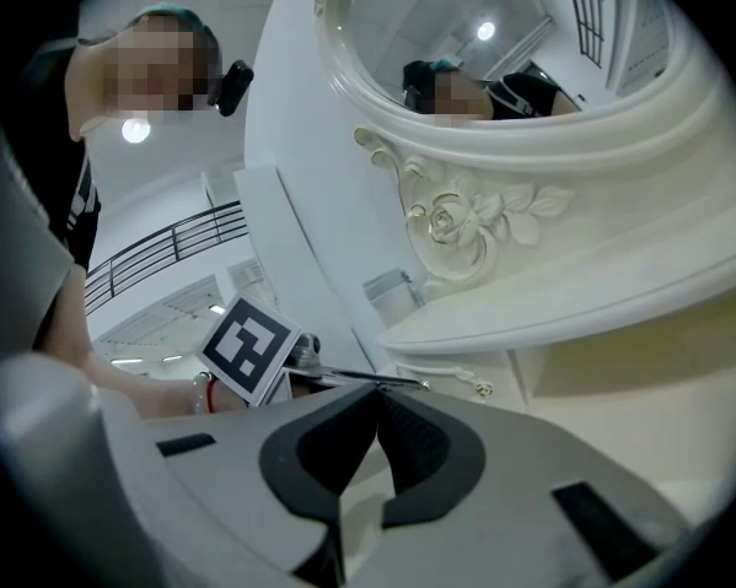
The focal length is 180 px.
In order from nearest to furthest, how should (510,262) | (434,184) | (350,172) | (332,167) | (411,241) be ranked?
(510,262), (434,184), (411,241), (350,172), (332,167)

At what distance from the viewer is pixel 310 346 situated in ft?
0.565

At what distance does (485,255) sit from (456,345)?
139mm

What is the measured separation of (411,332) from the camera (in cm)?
20.7

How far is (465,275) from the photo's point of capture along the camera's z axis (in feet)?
0.777

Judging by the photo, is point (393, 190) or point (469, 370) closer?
point (469, 370)

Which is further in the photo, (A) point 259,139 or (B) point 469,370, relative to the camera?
(A) point 259,139

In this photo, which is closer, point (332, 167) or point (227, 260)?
point (332, 167)

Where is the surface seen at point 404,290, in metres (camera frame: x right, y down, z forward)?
(0.068, -0.007, 0.339)

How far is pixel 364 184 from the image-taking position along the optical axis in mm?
410

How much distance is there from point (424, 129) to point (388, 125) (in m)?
0.065

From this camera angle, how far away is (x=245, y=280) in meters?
3.469

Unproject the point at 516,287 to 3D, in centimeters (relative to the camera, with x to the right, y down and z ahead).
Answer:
(14.6, -0.6, 15.2)

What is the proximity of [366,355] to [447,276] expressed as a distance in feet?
2.401

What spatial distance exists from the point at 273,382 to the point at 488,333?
14.2 centimetres

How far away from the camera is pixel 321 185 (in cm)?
59.2

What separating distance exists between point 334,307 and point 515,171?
84.8cm

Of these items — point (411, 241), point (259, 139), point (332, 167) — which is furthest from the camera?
point (259, 139)

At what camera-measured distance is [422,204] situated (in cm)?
24.9

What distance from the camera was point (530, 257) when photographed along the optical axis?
0.523 feet

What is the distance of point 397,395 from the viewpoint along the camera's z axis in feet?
0.293

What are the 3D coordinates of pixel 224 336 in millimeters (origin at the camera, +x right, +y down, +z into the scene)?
(-101, 30, 111)
